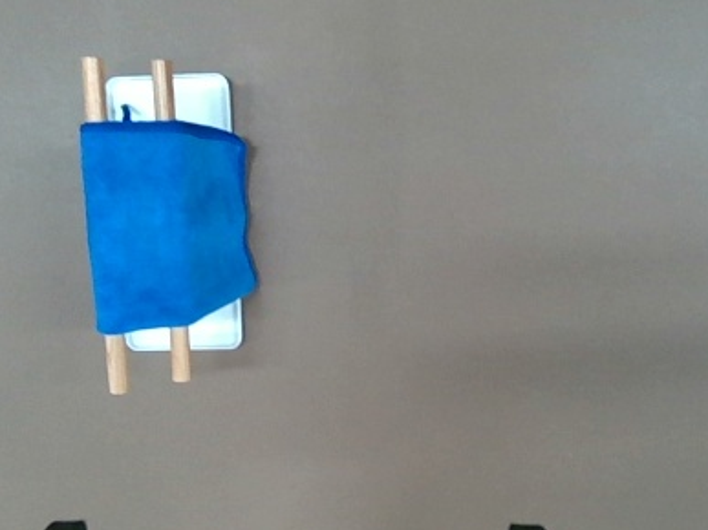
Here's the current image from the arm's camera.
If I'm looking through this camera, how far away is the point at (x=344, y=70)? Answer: About 614 millimetres.
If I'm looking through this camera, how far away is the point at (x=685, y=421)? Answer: About 646 millimetres.
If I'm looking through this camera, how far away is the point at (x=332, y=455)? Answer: About 656 millimetres.
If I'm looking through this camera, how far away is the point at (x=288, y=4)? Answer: About 608 millimetres.
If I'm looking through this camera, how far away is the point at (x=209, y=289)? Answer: About 554 millimetres.
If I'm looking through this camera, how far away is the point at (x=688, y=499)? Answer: About 655 millimetres.
